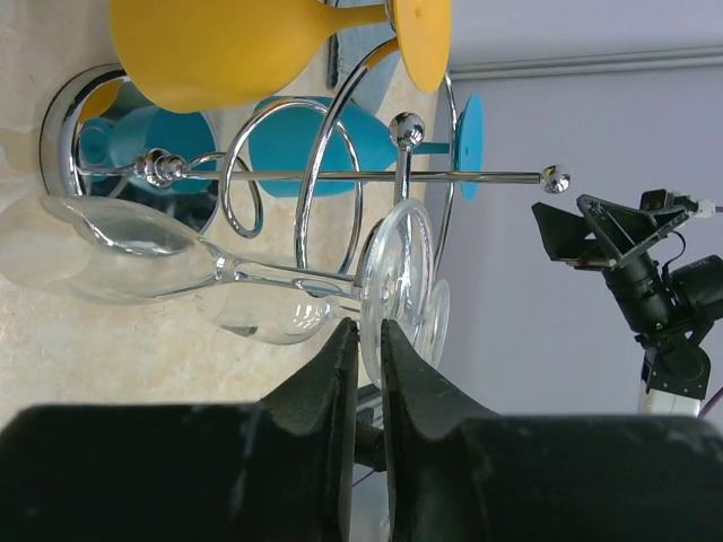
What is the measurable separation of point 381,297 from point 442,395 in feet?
0.21

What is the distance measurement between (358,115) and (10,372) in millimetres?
295

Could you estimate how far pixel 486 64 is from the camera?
0.98 m

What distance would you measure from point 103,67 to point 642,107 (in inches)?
37.00

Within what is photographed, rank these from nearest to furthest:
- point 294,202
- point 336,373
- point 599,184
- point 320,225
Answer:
point 336,373 < point 294,202 < point 320,225 < point 599,184

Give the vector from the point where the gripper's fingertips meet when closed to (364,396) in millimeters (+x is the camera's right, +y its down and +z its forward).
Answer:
(-6, 208, 653)

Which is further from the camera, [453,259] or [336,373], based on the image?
[453,259]

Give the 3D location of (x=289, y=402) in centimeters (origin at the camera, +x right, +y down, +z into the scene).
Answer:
(-1.4, 2.4, 8.0)

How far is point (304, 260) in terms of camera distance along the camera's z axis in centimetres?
20.4

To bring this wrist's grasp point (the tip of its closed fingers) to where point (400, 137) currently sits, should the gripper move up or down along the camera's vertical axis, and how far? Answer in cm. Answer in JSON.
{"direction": "up", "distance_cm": 6.9}

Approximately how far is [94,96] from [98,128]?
0.02 m

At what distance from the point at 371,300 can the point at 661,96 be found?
98.4cm

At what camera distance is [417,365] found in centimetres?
10.1

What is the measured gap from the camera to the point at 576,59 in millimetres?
908

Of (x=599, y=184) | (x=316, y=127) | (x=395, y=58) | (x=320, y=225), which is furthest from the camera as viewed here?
(x=599, y=184)

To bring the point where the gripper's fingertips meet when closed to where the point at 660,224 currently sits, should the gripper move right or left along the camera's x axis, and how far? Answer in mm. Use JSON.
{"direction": "right", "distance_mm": 325}

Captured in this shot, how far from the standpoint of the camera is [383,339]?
123 mm

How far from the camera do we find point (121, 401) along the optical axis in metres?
0.35

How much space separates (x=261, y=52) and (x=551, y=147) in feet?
2.80

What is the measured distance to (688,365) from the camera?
0.50m

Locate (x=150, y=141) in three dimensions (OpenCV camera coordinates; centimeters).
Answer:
(-16.6, -10.0, 33.6)

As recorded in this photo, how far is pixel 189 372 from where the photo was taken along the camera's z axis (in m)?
0.42

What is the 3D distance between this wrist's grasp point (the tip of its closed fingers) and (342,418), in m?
0.07

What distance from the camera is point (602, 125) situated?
0.90m

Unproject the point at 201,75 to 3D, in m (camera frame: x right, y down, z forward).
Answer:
(-0.087, -0.103, 0.230)

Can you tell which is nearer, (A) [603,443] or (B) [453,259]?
(A) [603,443]

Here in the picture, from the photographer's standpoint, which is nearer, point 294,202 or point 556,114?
point 294,202
